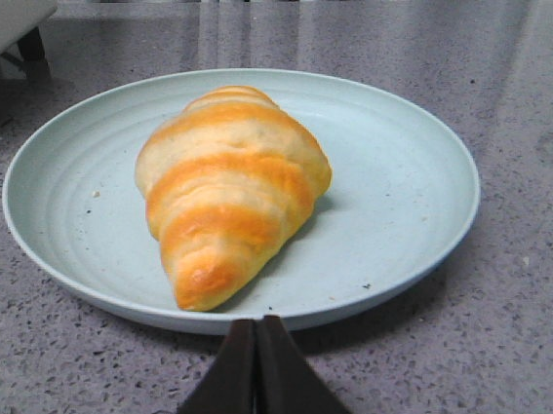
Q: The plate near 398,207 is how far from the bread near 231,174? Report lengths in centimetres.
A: 8.9 cm.
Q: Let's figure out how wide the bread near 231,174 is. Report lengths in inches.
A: 3.0 in.
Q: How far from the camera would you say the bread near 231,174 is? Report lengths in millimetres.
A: 182 mm.
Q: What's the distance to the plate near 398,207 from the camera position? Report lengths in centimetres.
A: 22.6 cm.
